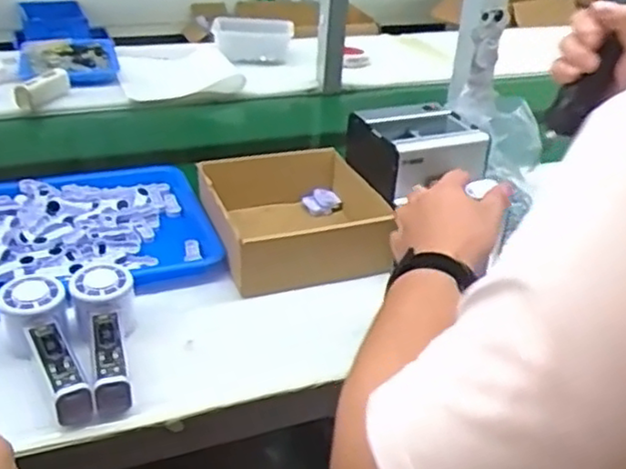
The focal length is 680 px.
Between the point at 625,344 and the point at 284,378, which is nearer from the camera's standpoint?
the point at 625,344

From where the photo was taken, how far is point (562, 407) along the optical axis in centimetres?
27.9

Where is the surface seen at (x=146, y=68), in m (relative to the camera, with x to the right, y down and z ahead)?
(-0.334, -0.332, 1.364)

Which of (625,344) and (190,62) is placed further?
(190,62)

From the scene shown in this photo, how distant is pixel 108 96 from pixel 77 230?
50.0cm

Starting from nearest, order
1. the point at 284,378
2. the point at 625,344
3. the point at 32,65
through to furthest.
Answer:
the point at 625,344 < the point at 284,378 < the point at 32,65

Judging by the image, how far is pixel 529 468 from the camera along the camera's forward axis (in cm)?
29.0

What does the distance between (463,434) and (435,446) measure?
0.017 metres

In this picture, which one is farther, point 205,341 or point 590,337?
point 205,341

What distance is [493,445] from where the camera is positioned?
0.299 meters

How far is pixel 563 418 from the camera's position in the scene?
279 millimetres

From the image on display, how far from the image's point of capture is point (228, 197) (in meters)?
0.900

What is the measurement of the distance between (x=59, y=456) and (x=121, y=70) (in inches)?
36.55

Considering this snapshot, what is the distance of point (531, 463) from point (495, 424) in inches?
0.84

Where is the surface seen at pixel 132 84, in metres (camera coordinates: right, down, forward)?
(-0.347, -0.288, 1.310)

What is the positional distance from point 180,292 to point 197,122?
60.7 centimetres

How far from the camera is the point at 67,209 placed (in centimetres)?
84.8

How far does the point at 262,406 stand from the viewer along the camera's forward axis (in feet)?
2.015

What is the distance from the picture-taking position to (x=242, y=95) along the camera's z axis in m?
1.320

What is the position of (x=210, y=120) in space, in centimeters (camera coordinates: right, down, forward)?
(-19.5, -21.7, 129.6)

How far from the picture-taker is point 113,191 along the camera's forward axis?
35.09 inches

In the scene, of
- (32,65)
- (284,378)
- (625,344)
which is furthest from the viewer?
(32,65)

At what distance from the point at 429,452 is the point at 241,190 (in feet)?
2.026
